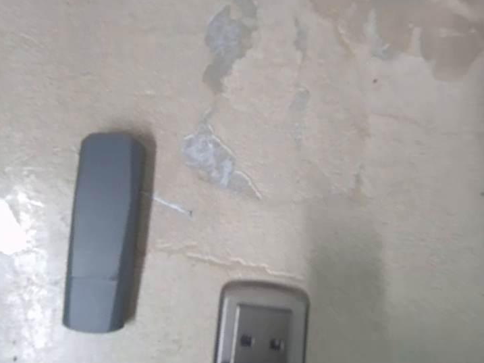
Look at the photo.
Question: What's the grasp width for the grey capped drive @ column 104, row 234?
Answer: Something like 21 millimetres.

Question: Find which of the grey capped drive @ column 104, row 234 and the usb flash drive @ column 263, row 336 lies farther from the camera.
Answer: It would be the grey capped drive.

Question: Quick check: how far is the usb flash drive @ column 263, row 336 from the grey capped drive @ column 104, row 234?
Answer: Straight line: 63 millimetres.

